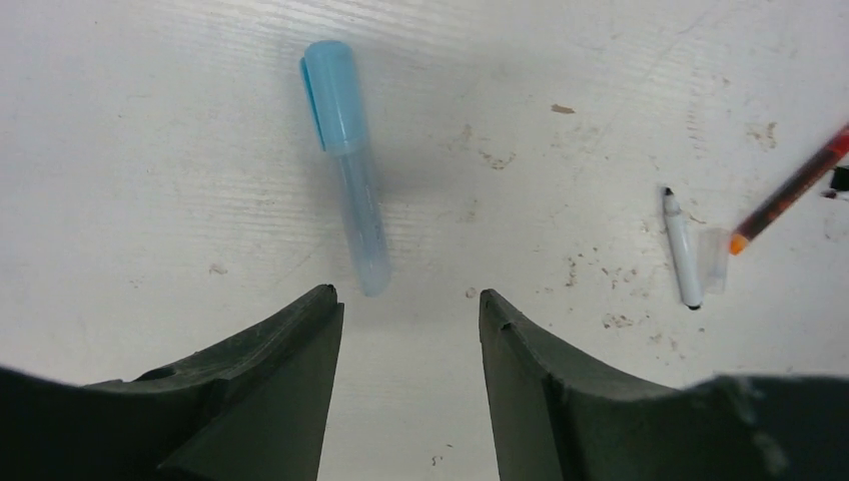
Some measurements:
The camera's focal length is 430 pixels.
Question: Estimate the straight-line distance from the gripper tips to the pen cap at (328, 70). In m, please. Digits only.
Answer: 0.099

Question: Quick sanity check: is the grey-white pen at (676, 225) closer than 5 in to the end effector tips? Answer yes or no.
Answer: no

